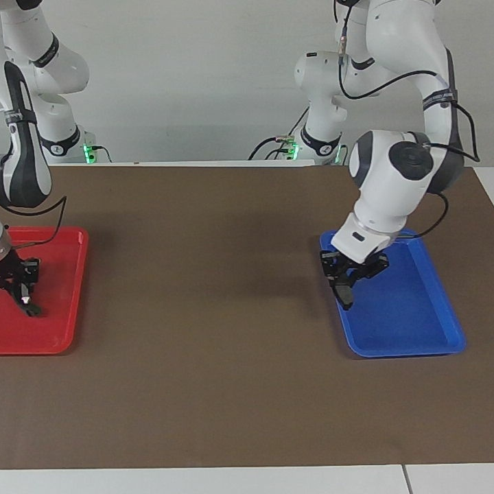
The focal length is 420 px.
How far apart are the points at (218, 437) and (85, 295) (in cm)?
43.1
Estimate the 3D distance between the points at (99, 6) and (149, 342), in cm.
120.2
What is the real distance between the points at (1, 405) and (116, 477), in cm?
27.5
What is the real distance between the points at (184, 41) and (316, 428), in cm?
138.8
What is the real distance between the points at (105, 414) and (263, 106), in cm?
145.4
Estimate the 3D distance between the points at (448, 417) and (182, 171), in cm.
87.8
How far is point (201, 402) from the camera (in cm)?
85.4
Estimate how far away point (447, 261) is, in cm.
106.8
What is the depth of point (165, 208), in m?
1.152
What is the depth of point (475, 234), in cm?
112.0
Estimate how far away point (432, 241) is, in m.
1.097
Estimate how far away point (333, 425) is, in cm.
83.5
